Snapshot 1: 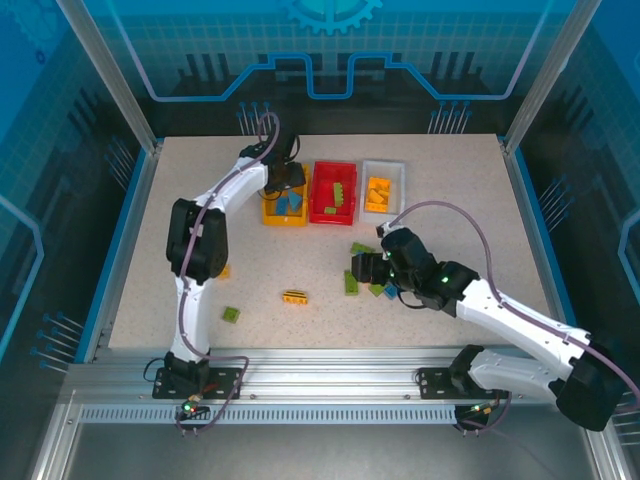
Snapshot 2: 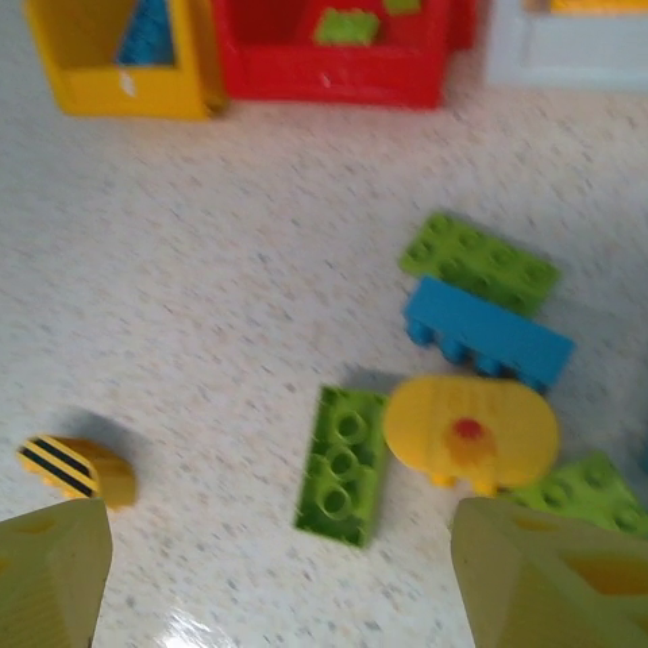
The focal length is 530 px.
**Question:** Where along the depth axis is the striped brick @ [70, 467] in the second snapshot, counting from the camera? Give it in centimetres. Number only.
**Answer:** 26.7

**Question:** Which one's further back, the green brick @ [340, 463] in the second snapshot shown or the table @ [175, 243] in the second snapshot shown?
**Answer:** table

